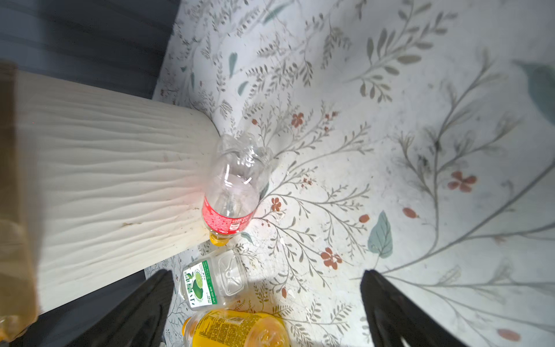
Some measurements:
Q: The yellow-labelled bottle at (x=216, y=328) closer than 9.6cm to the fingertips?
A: Nope
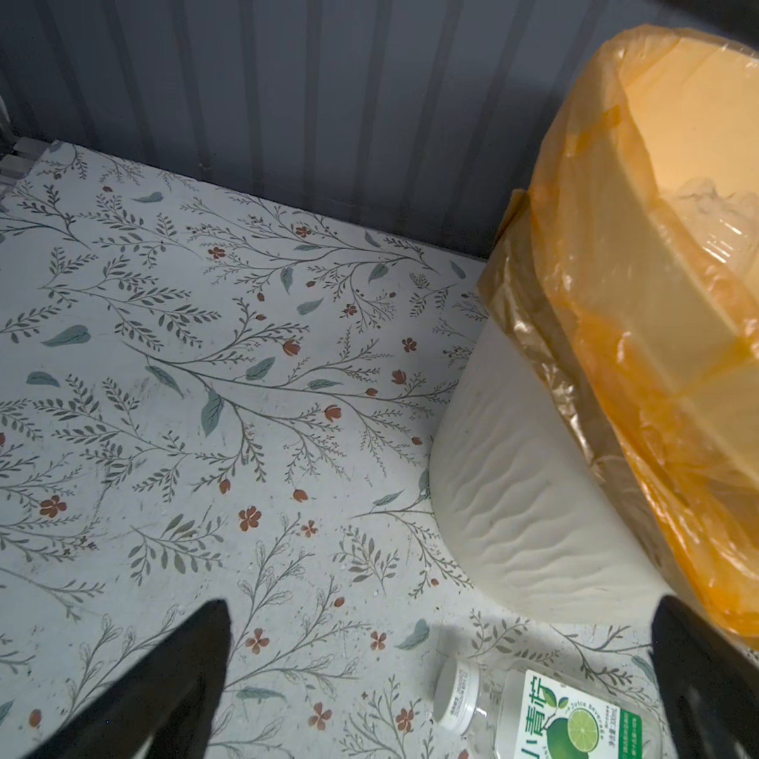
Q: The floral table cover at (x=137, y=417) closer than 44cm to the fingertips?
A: Yep
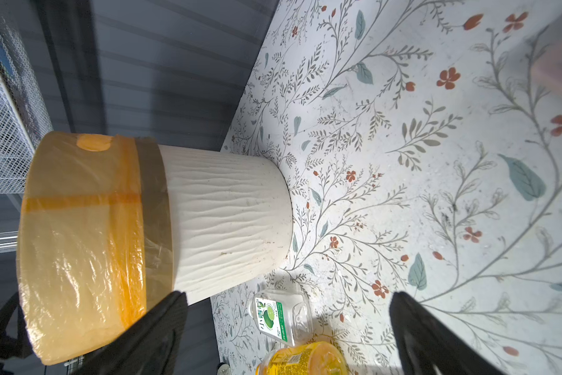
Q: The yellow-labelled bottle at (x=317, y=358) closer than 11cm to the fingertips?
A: Nope
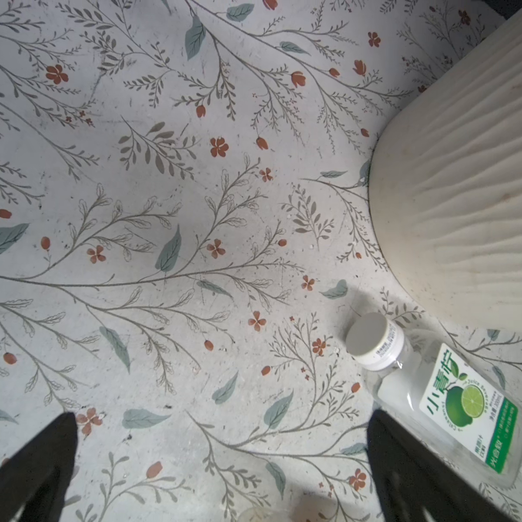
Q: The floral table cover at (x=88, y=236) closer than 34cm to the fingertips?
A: Yep
